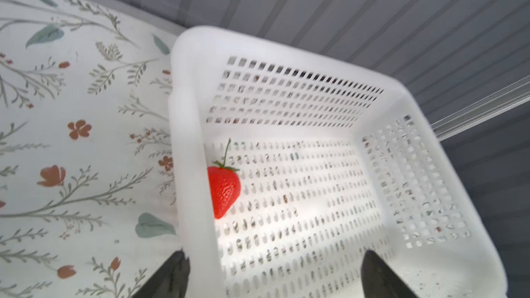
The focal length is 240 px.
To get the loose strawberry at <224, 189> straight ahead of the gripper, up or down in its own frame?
down
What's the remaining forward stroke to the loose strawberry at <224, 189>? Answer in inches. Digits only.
4
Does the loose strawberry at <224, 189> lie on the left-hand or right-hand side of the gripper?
left
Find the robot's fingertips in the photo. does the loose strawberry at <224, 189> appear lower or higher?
higher
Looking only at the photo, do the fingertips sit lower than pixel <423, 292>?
no
